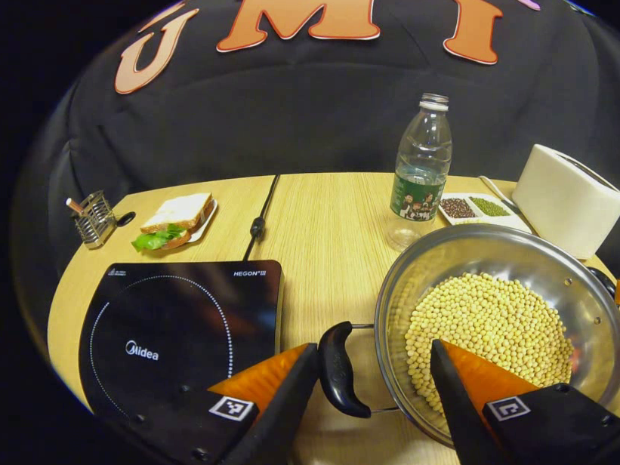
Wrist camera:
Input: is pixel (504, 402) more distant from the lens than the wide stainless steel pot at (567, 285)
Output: No
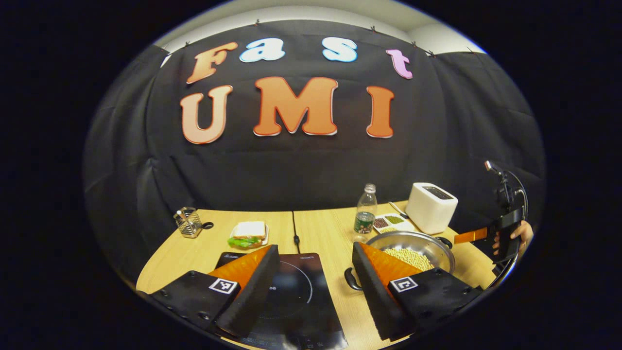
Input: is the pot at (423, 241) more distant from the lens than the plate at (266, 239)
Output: No
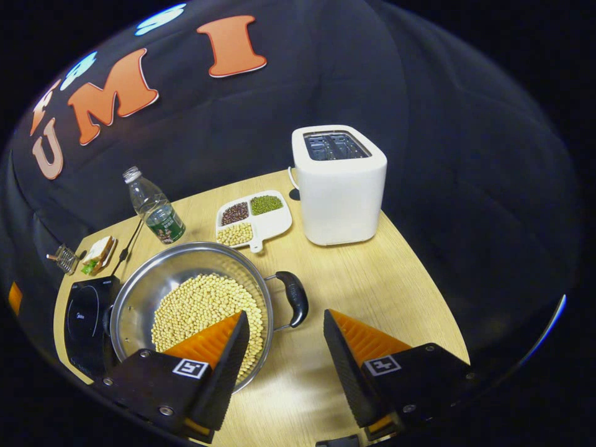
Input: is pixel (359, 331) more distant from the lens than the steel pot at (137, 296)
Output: No
